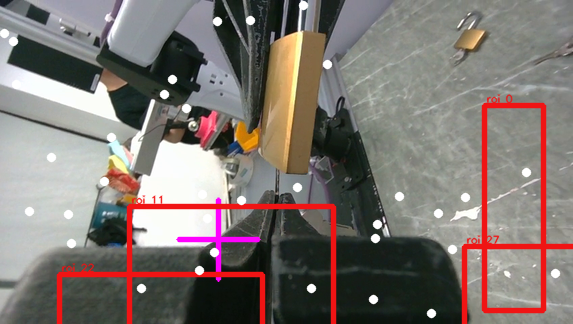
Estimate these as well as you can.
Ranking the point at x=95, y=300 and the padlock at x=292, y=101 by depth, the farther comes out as the padlock at x=292, y=101.
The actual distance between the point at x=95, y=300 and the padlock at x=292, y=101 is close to 84mm.
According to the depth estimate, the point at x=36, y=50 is 783mm from the camera.
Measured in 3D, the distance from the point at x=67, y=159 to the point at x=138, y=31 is 3228mm.
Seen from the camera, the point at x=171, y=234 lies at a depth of 2561mm.
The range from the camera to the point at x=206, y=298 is 38mm.
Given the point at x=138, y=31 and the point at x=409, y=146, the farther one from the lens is the point at x=409, y=146.
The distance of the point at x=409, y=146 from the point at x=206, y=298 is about 517mm.
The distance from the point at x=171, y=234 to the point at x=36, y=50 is 2047mm.
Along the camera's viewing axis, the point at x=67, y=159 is 2839mm out.
